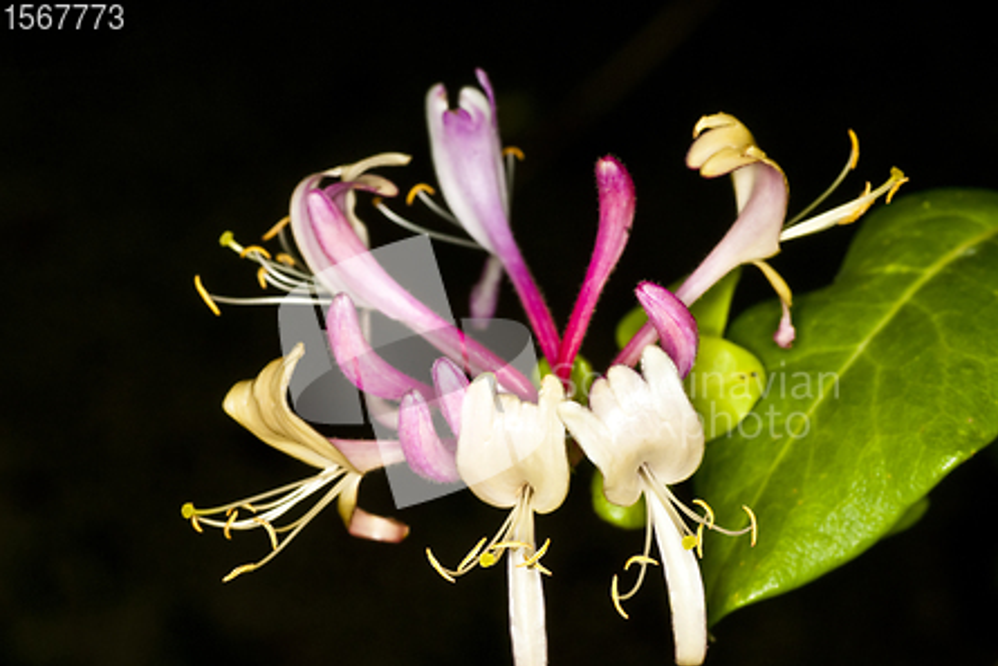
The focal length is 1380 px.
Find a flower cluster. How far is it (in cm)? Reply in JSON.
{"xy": [485, 386], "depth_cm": 9.8}
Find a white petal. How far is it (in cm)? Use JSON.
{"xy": [680, 586], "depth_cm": 10.7}
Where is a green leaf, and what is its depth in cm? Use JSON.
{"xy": [889, 380], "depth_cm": 11.4}
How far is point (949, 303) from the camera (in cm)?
11.8
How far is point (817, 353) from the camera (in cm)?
11.8
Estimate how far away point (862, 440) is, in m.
0.11
